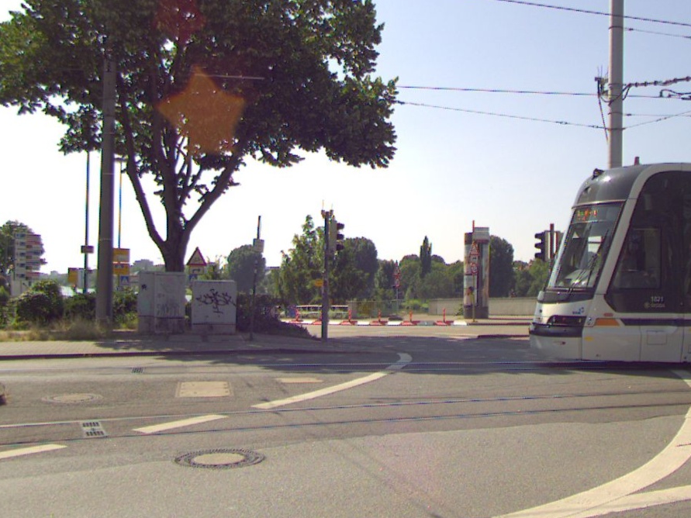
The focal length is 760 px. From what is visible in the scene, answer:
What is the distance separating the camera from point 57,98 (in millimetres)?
26708

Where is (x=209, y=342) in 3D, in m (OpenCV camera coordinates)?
(-2.94, 1.72, 16.32)

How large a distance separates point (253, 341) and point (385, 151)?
1099 cm

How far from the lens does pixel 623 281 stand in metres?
13.7

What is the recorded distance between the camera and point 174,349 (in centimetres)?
1541

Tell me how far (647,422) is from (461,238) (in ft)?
122

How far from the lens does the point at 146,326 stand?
63.1 feet

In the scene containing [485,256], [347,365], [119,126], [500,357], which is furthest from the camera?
[485,256]

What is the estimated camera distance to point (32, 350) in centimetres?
1474

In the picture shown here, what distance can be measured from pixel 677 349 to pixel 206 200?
16.4 meters

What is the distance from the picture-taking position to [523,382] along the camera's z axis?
10762mm

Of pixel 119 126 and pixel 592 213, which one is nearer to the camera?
pixel 592 213

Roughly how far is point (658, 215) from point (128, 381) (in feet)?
31.0

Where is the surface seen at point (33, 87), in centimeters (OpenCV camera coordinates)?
(-893, -472, 2179)

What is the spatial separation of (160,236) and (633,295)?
16112mm

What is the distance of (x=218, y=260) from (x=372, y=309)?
23.8 metres

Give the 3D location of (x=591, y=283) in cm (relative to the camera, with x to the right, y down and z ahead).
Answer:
(444, 42, 1388)

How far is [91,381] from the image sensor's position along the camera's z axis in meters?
10.4

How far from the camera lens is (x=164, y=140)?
25788mm

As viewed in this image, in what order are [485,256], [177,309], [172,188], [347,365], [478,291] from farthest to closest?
1. [478,291]
2. [485,256]
3. [172,188]
4. [177,309]
5. [347,365]

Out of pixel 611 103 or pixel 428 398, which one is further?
pixel 611 103

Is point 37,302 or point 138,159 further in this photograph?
point 138,159

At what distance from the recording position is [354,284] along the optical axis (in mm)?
58934
